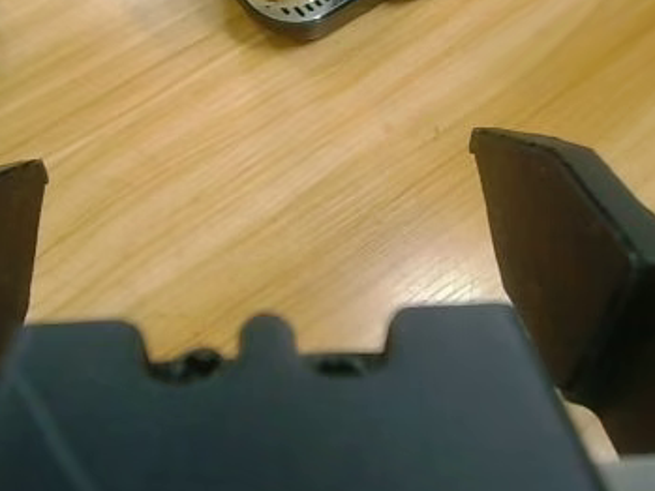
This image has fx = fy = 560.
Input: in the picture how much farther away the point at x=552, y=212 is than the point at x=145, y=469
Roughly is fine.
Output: 5 cm.
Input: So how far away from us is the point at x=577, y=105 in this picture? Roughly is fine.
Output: 34 cm.
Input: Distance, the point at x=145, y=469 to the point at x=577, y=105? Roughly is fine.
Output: 35 cm.
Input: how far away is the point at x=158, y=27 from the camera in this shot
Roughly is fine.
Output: 31 cm.
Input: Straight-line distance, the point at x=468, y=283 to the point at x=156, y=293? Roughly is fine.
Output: 16 cm.
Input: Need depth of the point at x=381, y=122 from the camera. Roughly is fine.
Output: 31 cm.
